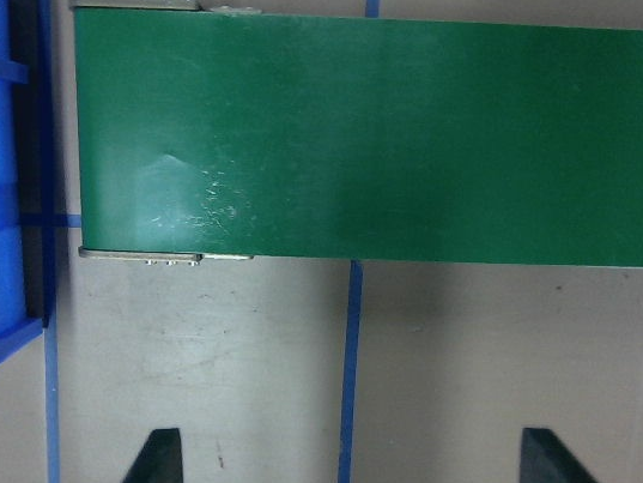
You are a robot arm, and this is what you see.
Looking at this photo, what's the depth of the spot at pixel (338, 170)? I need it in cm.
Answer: The camera is 35.1 centimeters from the spot at pixel (338, 170).
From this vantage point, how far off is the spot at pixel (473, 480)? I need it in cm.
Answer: Estimated at 45.6 centimeters.
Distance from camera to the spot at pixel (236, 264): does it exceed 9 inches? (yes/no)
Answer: Yes.
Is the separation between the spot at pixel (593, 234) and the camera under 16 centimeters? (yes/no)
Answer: No.
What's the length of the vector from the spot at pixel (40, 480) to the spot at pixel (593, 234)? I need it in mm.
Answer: That's roughly 460 millimeters.
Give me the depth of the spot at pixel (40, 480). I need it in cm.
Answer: Around 45.0 centimeters.
